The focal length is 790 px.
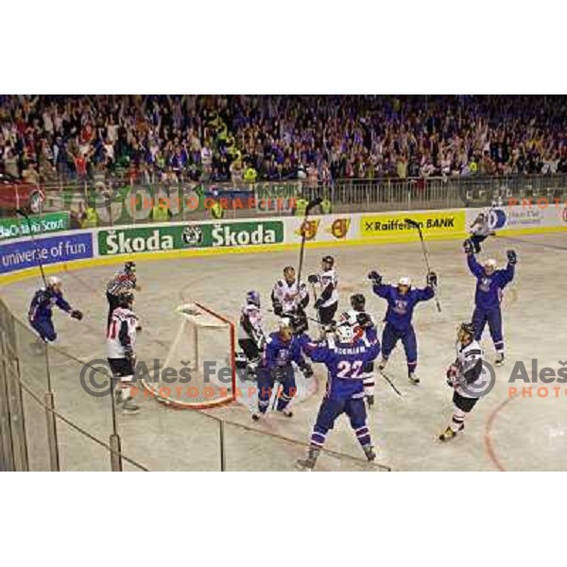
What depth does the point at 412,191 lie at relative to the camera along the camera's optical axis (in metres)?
20.8

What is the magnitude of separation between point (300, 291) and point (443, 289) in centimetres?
548

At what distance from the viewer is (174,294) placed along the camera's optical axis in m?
14.7

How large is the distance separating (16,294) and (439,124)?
14938 mm

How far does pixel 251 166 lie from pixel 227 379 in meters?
12.2

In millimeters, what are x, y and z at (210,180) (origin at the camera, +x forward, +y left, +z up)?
(19219, 1793, 2510)

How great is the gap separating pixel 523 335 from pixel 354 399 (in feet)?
18.4

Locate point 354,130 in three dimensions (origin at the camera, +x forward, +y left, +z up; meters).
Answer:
(23.27, -2.11, 4.52)

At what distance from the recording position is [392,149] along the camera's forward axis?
77.2 feet

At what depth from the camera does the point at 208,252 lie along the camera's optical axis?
18984 mm

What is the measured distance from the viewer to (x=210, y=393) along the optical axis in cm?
910

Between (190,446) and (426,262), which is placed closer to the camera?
(190,446)

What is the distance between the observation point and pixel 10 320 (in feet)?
21.2

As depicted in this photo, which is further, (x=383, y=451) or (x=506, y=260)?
(x=506, y=260)

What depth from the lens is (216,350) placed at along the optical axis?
36.1 feet

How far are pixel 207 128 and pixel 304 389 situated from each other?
13459 millimetres

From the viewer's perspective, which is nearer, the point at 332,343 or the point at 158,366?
the point at 332,343

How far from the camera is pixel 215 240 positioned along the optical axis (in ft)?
62.6

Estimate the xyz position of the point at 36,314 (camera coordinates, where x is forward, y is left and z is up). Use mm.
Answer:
(10320, 3248, -404)

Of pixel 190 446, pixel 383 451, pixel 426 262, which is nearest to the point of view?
pixel 190 446

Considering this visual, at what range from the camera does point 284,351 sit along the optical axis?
315 inches

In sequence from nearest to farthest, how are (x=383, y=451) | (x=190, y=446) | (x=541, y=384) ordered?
(x=190, y=446) < (x=383, y=451) < (x=541, y=384)

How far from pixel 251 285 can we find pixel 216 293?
88cm
